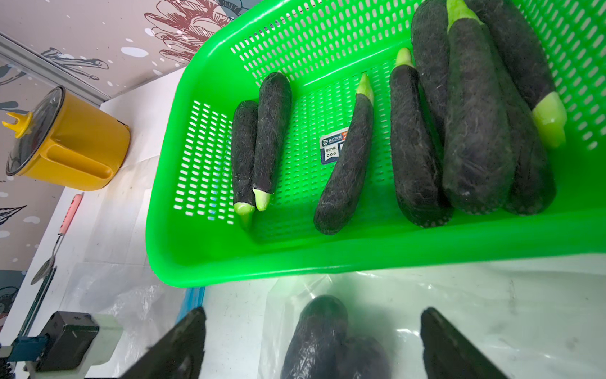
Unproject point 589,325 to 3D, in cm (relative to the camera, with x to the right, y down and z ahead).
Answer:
(17.8, 7.8, 14.4)

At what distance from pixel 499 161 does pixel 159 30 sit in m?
0.635

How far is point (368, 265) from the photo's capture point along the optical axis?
12.8 cm

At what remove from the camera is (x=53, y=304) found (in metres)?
0.476

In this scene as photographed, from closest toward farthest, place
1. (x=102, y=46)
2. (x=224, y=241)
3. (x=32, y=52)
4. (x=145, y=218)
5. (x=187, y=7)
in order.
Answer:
(x=224, y=241) < (x=145, y=218) < (x=187, y=7) < (x=102, y=46) < (x=32, y=52)

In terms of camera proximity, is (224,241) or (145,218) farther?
(145,218)

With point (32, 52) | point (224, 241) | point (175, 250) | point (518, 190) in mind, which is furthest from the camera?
point (32, 52)

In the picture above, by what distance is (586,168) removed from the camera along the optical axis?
15.0 cm

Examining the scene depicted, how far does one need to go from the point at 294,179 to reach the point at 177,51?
0.478 metres

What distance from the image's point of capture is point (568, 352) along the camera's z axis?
0.146 m

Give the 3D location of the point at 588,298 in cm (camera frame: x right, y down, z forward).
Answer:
(18.2, 6.4, 14.7)

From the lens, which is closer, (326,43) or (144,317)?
(326,43)

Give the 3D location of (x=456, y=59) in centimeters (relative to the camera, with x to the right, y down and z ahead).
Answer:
(11.6, -9.1, 17.4)

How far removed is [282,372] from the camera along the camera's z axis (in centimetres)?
18.4

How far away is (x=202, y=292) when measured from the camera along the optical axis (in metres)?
0.304

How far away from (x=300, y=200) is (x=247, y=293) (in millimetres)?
113

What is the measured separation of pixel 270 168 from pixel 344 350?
0.590 feet

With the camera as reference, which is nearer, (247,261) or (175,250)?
(247,261)

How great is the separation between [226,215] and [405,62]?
0.241 meters

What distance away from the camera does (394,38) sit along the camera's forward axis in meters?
0.261

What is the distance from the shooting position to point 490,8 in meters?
0.190

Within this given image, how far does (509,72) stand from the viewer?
7.08 inches

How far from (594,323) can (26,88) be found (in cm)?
105.2
